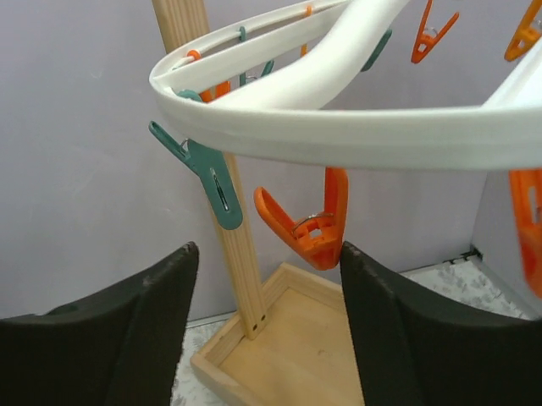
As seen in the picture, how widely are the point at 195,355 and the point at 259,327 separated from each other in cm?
11.4

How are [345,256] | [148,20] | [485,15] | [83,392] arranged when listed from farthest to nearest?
[485,15], [148,20], [345,256], [83,392]

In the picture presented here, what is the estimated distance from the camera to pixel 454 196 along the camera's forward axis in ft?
2.00

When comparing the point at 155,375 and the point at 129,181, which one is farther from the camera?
the point at 129,181

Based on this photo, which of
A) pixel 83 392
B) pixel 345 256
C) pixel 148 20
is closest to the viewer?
pixel 83 392

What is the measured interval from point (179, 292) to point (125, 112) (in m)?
0.40

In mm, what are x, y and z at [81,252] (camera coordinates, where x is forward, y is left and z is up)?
(546, 314, -76)

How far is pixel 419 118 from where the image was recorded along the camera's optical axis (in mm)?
83

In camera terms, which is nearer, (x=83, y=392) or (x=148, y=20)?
(x=83, y=392)

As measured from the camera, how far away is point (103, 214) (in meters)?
0.52

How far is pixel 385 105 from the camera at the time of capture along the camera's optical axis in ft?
1.65

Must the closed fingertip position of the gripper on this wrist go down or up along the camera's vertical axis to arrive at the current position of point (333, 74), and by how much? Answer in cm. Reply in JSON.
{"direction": "up", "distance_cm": 7.5}

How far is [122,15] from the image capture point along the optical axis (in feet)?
1.28

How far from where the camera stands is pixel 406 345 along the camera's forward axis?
0.250ft

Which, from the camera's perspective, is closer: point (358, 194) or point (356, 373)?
point (356, 373)

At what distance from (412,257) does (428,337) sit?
65.7 cm

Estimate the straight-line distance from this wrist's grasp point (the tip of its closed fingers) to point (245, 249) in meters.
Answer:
0.32

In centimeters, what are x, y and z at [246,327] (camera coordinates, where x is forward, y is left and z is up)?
(52.9, 4.0, -19.3)

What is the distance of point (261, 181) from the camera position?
0.53 meters

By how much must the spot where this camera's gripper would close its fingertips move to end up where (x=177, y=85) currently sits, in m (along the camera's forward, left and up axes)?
(0.025, 0.048, 0.083)

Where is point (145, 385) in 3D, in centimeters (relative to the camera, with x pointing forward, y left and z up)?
(8.8, 3.4, -4.8)

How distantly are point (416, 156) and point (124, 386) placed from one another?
0.301 ft

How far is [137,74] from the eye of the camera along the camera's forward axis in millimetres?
423

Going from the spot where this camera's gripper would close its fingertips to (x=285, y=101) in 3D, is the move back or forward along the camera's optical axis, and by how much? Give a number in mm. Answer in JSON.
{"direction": "back", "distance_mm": 21}

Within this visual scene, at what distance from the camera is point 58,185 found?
480 millimetres

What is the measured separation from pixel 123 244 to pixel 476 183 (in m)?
0.63

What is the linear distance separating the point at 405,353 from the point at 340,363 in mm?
466
